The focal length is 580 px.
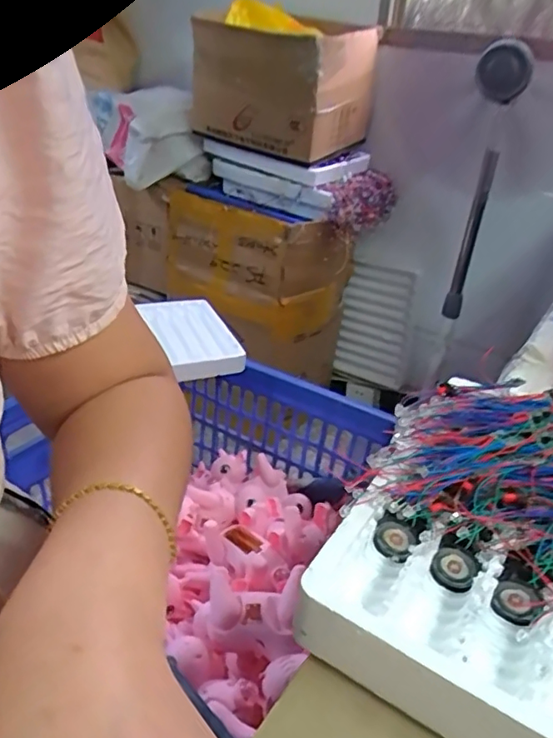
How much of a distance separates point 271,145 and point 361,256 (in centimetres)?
44.5

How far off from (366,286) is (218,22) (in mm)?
753

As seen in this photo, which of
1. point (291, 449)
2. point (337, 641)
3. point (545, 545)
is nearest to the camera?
point (337, 641)

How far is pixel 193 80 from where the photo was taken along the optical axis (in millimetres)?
1359

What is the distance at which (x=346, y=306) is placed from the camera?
171.7 cm

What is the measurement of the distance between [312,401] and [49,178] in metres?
0.880

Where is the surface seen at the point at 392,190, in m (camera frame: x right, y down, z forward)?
(0.284, -0.437, 1.406)

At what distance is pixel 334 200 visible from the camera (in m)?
1.329

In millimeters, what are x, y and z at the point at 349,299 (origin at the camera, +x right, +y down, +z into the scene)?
(215, -205, 1700)

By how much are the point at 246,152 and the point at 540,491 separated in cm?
129.2

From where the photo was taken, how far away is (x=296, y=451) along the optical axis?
1134 millimetres

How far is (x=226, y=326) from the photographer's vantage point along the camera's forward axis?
1.157m

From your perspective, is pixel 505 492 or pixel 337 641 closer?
pixel 337 641

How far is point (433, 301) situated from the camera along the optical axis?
146.7 centimetres

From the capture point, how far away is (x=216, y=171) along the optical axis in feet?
4.875

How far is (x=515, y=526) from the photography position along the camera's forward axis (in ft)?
1.025

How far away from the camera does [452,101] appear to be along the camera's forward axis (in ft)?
3.264

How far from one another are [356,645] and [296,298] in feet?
3.793

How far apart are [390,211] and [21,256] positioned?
134.2cm

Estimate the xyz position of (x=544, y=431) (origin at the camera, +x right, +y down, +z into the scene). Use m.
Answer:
(0.166, 0.039, 0.357)

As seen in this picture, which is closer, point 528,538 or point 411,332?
point 528,538

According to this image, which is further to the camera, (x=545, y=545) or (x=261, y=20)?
(x=261, y=20)

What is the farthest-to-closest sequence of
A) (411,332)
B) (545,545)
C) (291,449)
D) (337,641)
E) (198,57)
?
1. (411,332)
2. (198,57)
3. (291,449)
4. (545,545)
5. (337,641)
